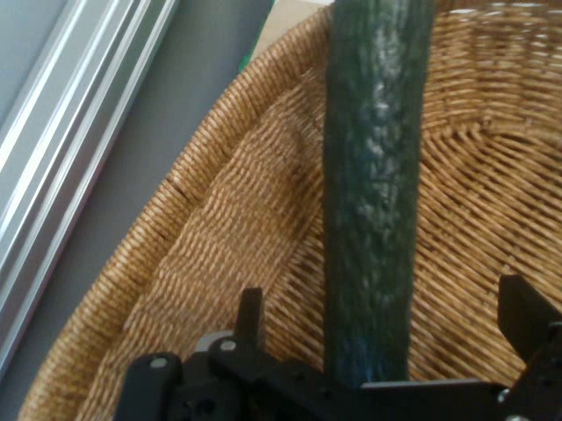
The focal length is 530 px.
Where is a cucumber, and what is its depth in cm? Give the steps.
Location: (381, 37)
Edge pixels: (324, 188), (417, 195)
Size in pixels = sqrt((417 - 324)^2 + (195 - 188)^2) = 93 px
True size ≈ 3.5 cm
Distance from the camera = focal length * true size / size in pixels = 530 * 3.5 / 93 = 19.9 cm
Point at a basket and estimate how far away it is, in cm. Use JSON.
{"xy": [231, 223], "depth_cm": 24.0}
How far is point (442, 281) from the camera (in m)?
0.25
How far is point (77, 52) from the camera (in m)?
0.35
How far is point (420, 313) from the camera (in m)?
0.24
